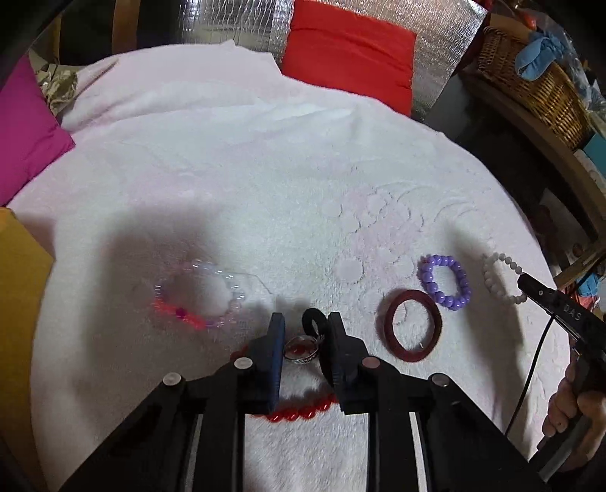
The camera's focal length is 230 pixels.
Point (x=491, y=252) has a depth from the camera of 226 mm.
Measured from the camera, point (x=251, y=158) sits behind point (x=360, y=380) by 128 mm.
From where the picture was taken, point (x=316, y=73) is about 443 mm away.
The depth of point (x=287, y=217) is 171 mm.
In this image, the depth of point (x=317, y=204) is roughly 185 mm.
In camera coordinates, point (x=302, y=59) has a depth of 430 mm.
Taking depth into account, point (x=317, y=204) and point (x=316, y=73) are 492 mm apart.
